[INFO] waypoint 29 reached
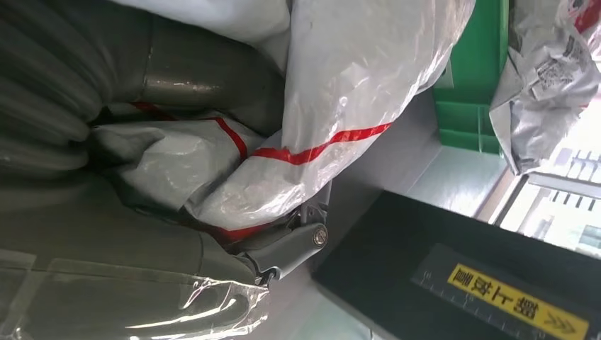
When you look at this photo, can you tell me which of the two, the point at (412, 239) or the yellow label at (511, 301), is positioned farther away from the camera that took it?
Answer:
The point at (412, 239)
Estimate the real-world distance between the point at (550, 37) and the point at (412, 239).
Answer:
0.288 metres
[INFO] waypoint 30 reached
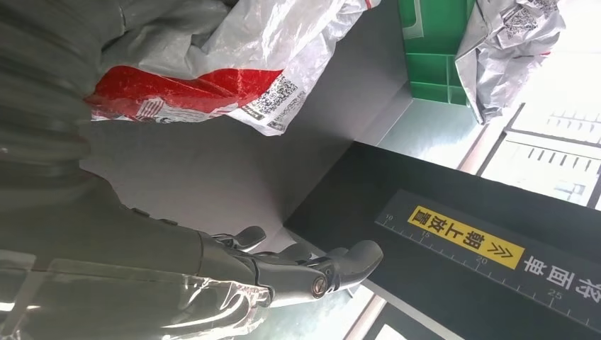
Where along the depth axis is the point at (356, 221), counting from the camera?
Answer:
0.316 metres
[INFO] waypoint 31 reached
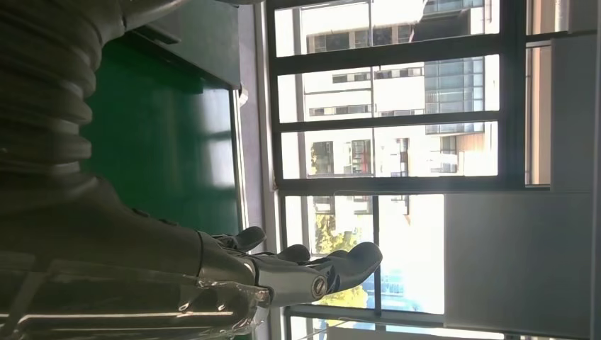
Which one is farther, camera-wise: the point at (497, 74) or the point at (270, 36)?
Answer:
The point at (270, 36)
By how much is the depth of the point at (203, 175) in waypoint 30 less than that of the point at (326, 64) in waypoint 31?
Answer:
1.910 metres
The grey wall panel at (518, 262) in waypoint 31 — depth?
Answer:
1.635 metres
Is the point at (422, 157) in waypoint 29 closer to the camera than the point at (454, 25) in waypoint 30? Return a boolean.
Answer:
False
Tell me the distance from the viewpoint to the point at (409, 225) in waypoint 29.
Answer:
0.336 metres
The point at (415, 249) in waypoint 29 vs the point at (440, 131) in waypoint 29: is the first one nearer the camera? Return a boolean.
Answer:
True
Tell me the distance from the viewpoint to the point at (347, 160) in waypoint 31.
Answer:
2.149 metres
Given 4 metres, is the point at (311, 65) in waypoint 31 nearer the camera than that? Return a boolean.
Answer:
True
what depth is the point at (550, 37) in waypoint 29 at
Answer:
0.352 metres
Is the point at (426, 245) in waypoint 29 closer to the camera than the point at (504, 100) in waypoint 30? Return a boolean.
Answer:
True
